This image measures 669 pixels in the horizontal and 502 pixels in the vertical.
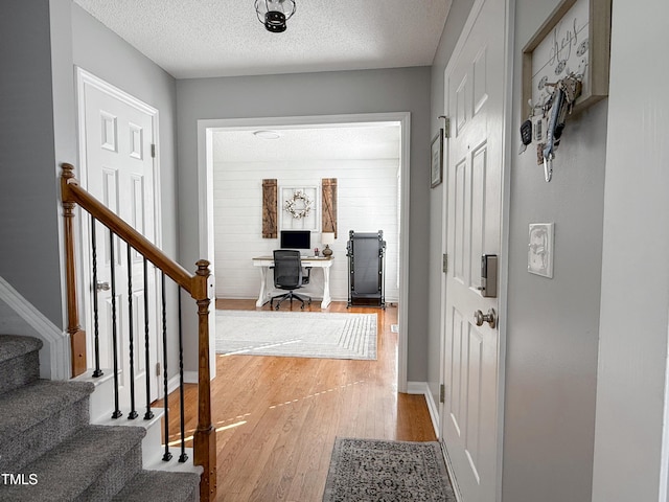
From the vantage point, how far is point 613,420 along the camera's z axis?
17.4 inches

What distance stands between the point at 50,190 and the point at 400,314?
7.63 feet

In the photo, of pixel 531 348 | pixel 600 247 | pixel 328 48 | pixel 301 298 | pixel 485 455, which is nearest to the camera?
pixel 600 247

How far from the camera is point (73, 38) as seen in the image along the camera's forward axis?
217cm

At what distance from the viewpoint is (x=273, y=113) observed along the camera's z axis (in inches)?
122

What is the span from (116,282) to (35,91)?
1.19 metres

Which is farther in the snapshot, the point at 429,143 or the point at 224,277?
the point at 224,277

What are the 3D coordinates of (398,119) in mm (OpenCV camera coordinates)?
(482, -984, 2980)

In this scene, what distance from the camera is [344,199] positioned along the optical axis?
22.8 feet

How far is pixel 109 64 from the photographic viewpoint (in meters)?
2.46

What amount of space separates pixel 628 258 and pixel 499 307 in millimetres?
933

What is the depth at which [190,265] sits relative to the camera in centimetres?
327

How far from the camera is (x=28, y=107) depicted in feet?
5.82

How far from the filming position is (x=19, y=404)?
1505 millimetres

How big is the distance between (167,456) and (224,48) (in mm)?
2474

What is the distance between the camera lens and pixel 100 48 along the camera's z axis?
7.84 ft

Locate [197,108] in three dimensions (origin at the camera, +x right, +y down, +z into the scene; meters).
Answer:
(-1.11, -1.15, 3.20)

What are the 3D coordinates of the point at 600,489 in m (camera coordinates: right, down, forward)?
(0.31, 0.28, 0.47)

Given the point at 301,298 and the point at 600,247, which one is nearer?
the point at 600,247

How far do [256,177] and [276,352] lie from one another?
4.01 metres

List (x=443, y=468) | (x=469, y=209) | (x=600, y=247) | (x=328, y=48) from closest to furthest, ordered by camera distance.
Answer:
(x=600, y=247)
(x=469, y=209)
(x=443, y=468)
(x=328, y=48)

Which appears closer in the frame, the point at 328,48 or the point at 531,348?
the point at 531,348

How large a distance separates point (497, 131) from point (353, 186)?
223 inches
